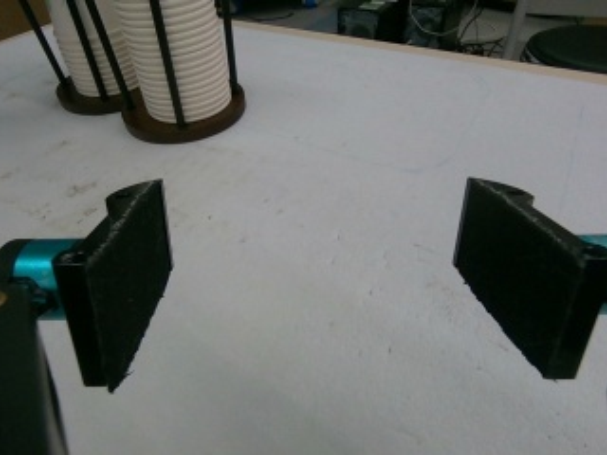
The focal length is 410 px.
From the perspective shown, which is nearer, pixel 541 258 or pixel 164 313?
pixel 541 258

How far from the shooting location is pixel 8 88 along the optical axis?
1.394 feet

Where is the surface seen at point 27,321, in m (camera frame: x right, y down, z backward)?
(-0.042, 0.014, -0.060)

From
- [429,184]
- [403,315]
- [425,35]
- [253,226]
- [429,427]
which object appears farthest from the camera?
[425,35]

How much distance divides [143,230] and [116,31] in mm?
328

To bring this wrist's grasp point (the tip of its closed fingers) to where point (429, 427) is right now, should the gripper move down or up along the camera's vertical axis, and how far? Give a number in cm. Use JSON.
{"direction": "down", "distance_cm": 7.2}

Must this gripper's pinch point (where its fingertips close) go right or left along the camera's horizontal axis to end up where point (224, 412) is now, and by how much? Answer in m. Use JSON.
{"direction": "left", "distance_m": 0.035}

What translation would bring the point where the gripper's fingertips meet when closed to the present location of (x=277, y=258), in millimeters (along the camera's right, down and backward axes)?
(-17, 11, -118)

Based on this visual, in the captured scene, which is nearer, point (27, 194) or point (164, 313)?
point (164, 313)

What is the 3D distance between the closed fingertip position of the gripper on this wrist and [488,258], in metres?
0.043

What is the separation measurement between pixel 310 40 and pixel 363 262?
0.348 meters

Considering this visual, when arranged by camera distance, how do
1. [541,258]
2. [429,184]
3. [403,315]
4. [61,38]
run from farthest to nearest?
1. [61,38]
2. [429,184]
3. [403,315]
4. [541,258]

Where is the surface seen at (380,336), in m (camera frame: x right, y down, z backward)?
(0.035, 0.051, -0.193)

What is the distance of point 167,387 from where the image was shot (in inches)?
6.98

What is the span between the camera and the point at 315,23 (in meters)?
2.450

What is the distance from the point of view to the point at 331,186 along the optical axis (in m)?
0.277

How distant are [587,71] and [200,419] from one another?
1055 millimetres

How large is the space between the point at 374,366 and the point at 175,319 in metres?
0.098

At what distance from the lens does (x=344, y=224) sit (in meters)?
0.250

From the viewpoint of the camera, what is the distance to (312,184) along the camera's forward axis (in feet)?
0.918

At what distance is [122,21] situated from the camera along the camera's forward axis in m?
0.286

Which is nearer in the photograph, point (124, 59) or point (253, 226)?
point (253, 226)

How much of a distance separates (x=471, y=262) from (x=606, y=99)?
0.337 metres

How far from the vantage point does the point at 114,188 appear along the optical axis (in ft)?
0.932

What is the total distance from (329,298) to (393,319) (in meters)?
0.033

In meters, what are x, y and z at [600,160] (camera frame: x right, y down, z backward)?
(0.200, -0.046, -0.288)

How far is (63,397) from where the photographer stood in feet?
0.573
